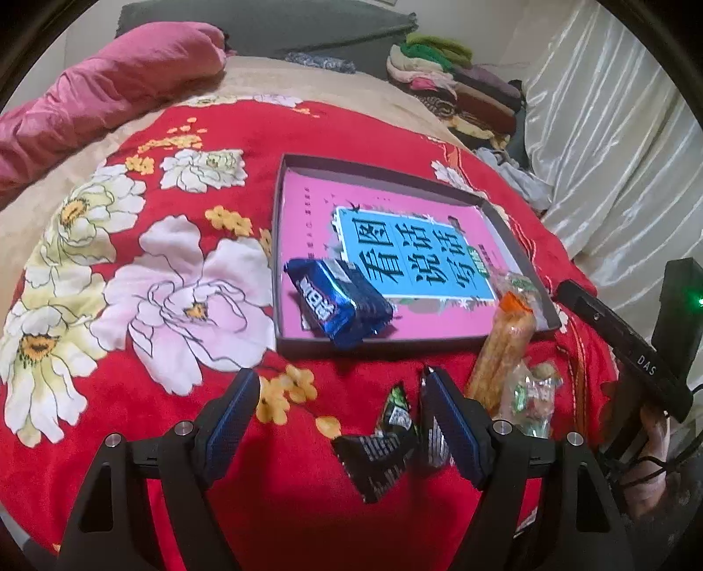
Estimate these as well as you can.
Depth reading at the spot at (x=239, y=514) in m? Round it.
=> Around 0.10 m.
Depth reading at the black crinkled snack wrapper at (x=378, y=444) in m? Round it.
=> Around 0.13 m.
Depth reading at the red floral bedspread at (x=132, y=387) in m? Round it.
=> Around 0.12 m.
